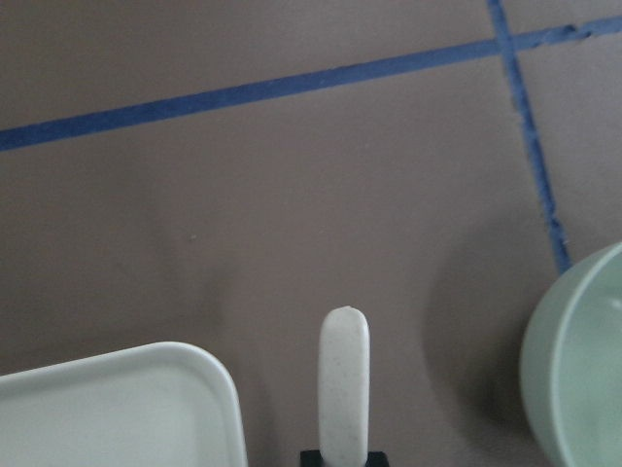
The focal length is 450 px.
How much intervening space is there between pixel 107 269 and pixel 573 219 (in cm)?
25.7

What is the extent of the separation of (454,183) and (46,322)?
21.9cm

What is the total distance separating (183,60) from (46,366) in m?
0.163

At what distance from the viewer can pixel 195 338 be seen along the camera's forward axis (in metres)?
0.221

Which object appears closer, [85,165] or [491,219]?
[85,165]

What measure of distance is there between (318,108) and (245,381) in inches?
5.77

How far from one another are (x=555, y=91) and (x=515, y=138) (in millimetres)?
41

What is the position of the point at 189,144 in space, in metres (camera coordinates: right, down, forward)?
(-0.062, -0.047, 0.230)

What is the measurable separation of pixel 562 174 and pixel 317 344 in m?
0.174

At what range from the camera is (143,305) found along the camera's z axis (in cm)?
21.9

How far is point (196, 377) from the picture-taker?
21.7 centimetres

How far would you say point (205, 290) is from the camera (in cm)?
22.4

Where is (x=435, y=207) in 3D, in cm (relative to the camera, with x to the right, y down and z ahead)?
(6.9, -1.6, 24.9)

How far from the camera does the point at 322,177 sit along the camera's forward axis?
24.0 centimetres

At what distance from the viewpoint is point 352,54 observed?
249mm

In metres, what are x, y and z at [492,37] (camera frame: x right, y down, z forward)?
(0.106, -0.117, 0.265)

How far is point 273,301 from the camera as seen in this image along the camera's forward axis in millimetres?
230

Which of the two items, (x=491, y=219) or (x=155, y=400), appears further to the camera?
(x=491, y=219)

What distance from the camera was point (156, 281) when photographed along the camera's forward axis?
0.725ft

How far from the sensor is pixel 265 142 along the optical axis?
0.237 m

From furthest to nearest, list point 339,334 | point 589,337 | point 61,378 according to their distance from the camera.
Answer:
point 589,337 > point 61,378 > point 339,334

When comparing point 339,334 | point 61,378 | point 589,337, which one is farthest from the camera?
point 589,337

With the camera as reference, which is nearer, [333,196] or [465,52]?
[333,196]
